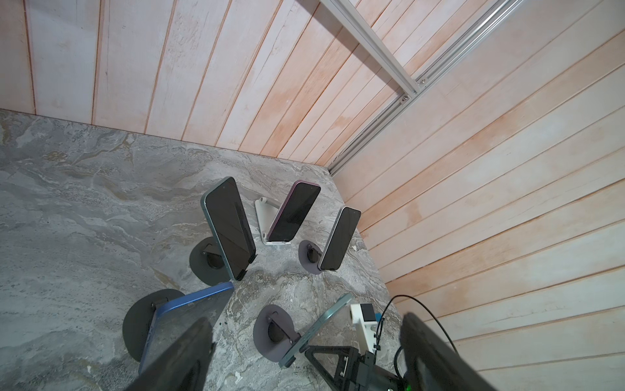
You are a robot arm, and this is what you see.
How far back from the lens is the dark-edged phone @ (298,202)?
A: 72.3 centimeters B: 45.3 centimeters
B: 45.3 centimeters
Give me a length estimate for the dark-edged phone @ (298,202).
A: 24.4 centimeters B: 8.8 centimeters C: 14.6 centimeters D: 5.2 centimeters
C: 14.6 centimeters
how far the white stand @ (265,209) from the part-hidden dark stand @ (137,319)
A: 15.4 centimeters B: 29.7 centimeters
B: 29.7 centimeters
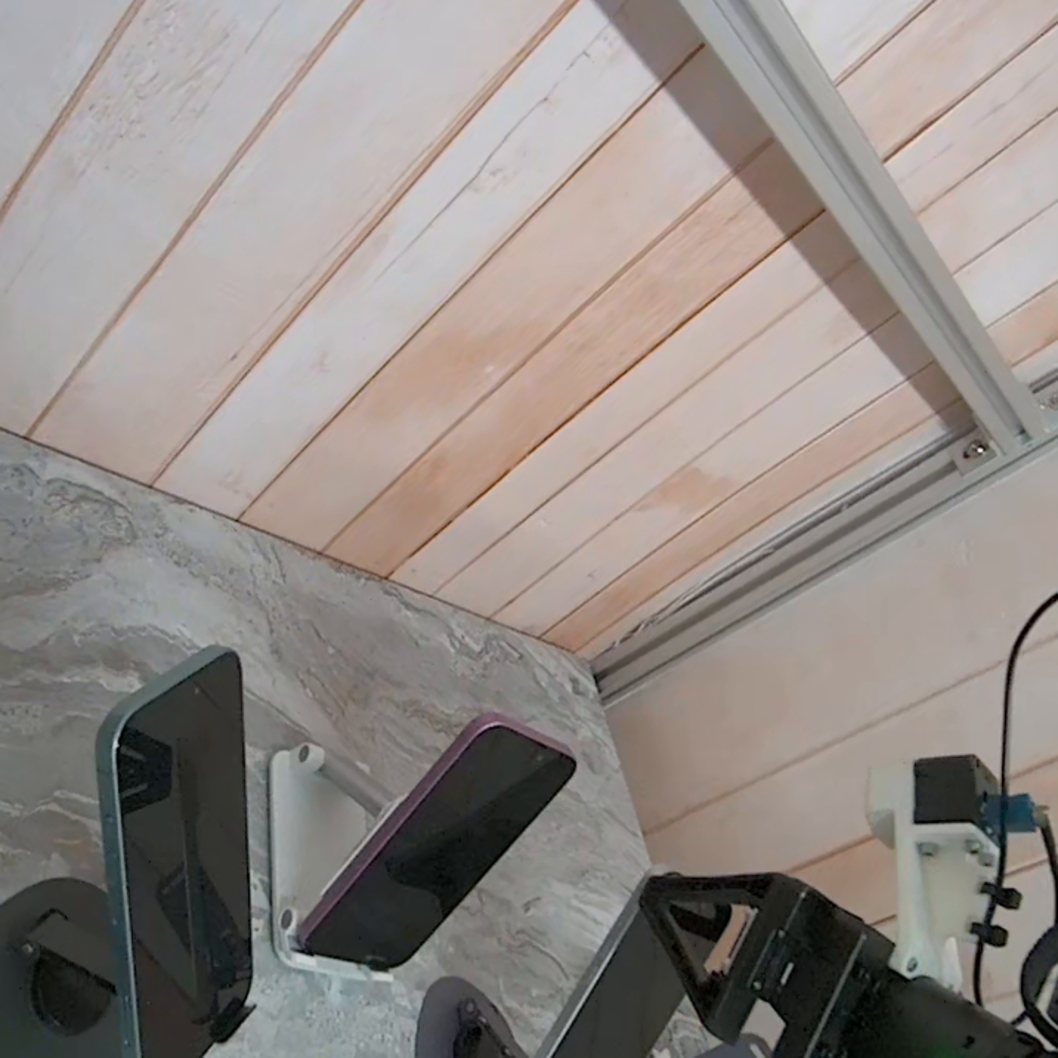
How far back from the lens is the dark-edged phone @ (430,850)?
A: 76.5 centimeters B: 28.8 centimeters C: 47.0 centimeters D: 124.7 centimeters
C: 47.0 centimeters
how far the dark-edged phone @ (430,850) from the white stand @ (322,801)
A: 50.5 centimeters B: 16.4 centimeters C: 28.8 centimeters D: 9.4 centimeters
D: 9.4 centimeters
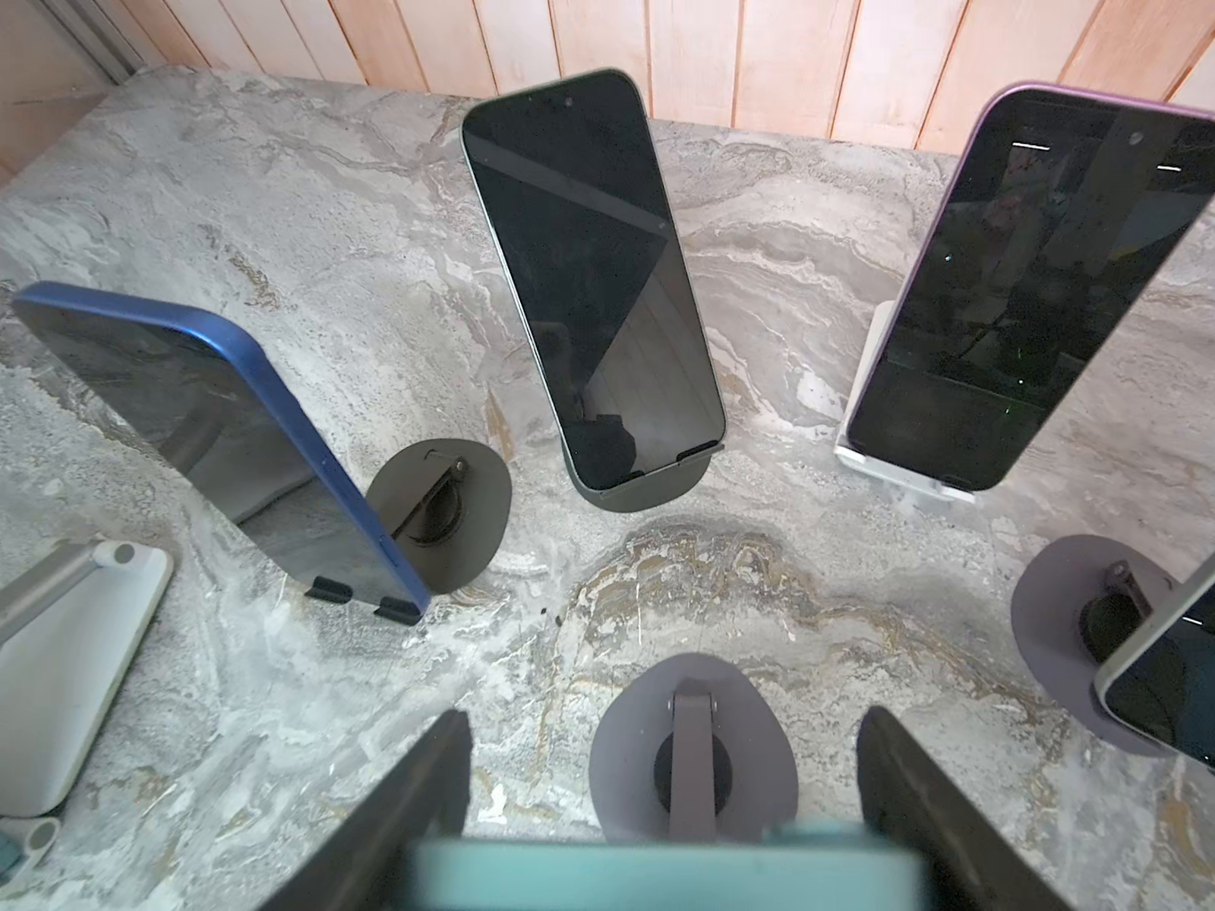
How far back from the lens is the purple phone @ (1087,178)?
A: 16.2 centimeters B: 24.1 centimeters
A: 16.2 centimeters
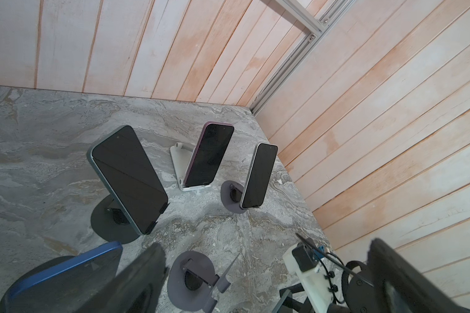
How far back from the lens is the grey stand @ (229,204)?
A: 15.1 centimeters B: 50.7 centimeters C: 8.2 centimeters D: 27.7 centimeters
B: 50.7 centimeters
